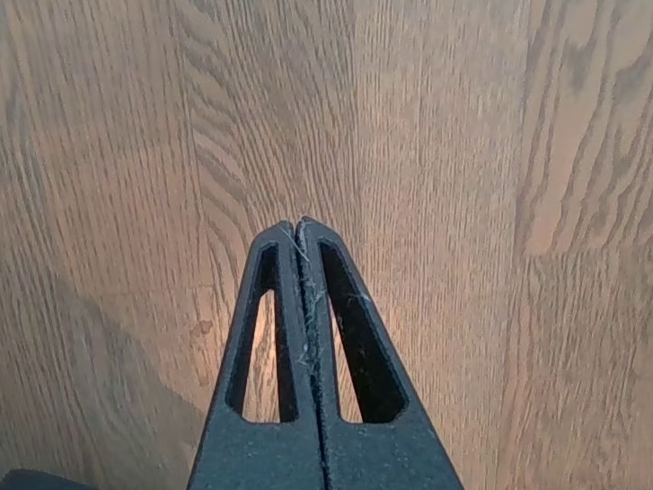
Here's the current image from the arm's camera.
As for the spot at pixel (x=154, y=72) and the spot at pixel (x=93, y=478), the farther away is the spot at pixel (x=93, y=478).
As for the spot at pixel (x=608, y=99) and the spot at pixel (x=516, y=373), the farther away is the spot at pixel (x=516, y=373).
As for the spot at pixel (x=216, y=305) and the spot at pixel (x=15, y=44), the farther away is the spot at pixel (x=216, y=305).
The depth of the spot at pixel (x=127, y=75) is 416mm.
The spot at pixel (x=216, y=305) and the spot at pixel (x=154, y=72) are 195mm apart.
